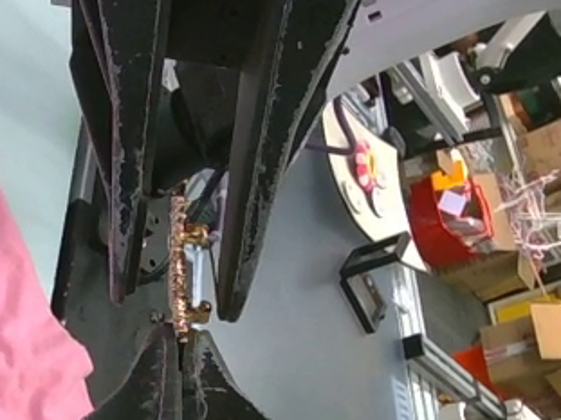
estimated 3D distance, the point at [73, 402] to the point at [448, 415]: 62.2 cm
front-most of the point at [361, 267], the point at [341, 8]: The point at [341, 8]
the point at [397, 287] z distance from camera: 93.8 cm
